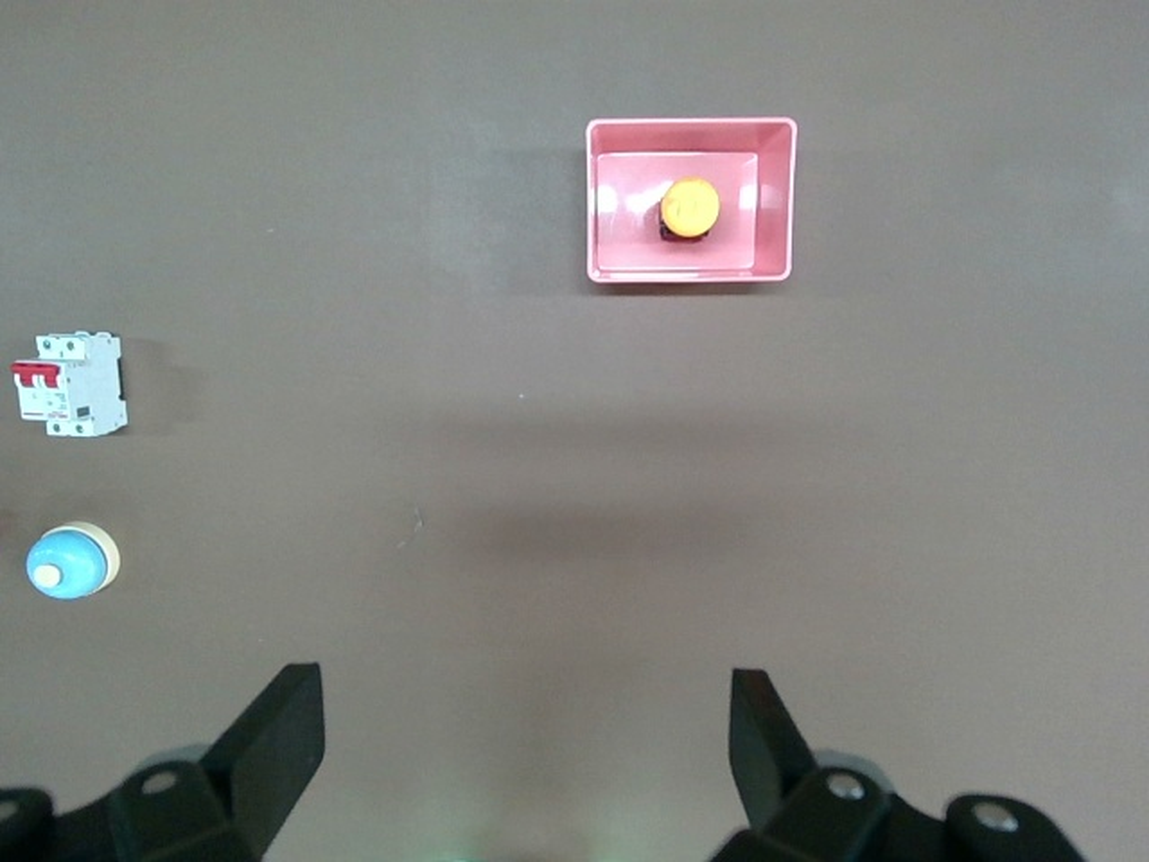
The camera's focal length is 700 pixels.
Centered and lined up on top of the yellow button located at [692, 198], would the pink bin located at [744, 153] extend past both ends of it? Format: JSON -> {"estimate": "yes"}
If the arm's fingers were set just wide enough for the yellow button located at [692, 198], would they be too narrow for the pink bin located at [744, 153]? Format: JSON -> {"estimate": "yes"}
